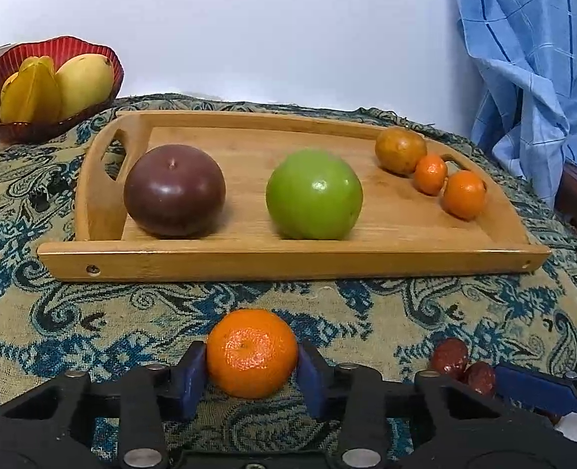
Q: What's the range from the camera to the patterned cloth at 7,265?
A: 7.6in.
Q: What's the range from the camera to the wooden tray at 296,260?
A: 8.4in.
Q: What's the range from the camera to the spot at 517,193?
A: 18.7in.
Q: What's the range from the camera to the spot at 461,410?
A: 3.2in.
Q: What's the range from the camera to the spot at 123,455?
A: 2.2in.
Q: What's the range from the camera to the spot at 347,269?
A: 8.9in.
